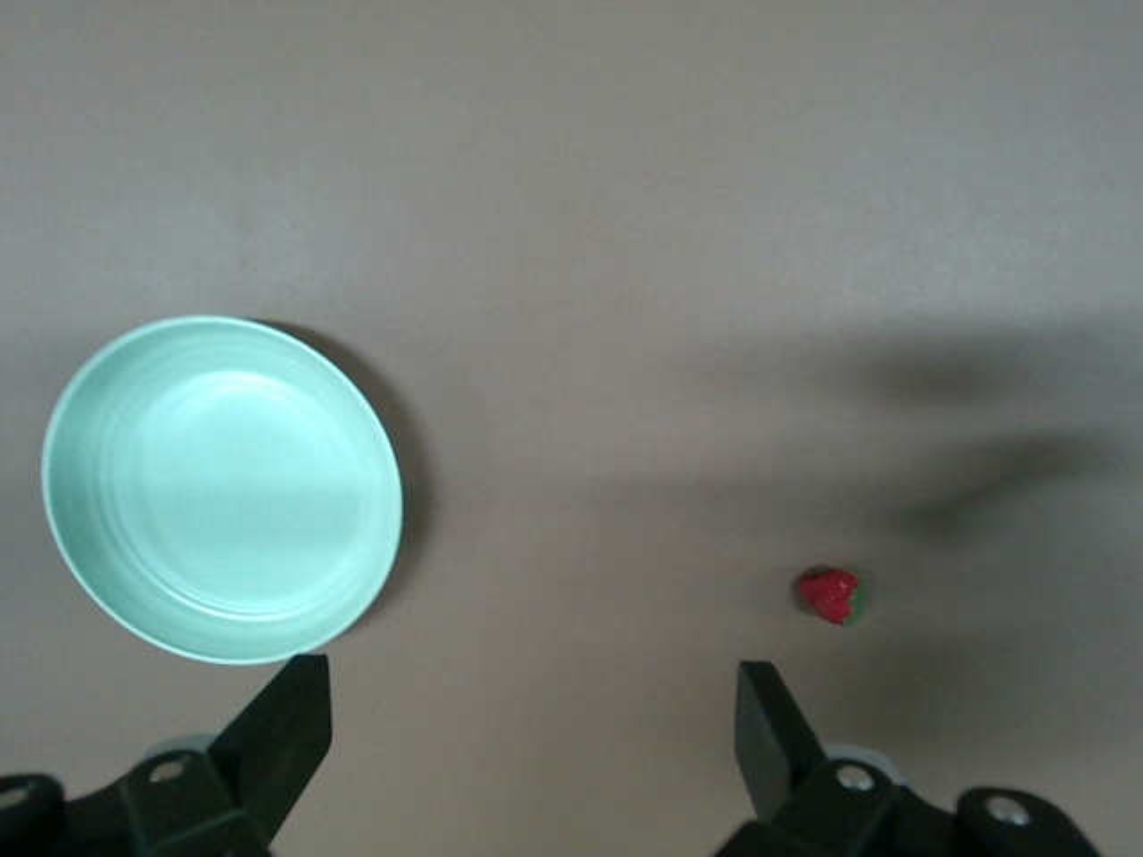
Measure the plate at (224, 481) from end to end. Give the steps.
Real size ≈ 19.8 cm
Edges: (43, 490), (400, 490)
Apparent size = 400 − 43 = 357 px
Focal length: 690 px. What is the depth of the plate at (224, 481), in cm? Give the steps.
Distance from the camera = focal length × real size ÷ apparent size = 690 × 19.8 ÷ 357 = 38.3 cm
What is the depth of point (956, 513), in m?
0.410
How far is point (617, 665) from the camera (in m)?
0.427
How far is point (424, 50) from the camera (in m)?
0.362
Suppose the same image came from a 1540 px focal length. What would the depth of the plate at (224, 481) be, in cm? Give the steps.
Distance from the camera = focal length × real size ÷ apparent size = 1540 × 19.8 ÷ 357 = 85.4 cm
